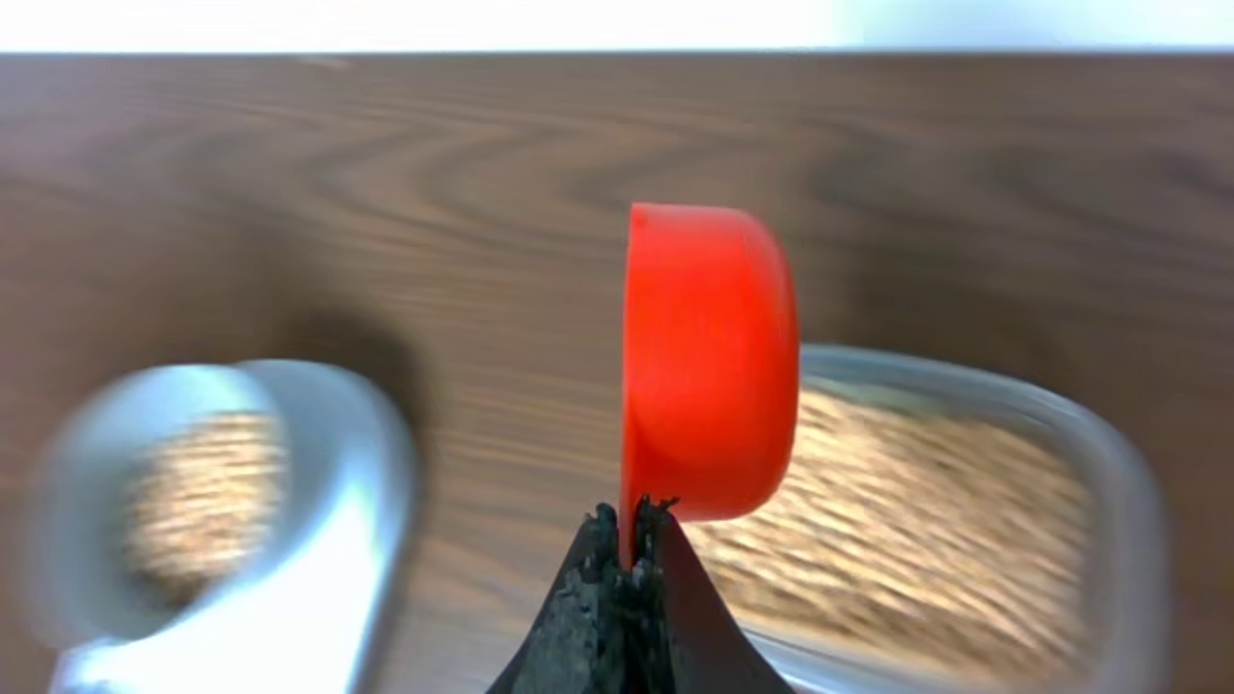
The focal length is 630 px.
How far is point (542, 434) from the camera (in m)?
0.329
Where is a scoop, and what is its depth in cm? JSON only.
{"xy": [714, 344], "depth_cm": 9.4}
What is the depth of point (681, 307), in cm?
9.5
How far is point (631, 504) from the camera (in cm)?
9.3
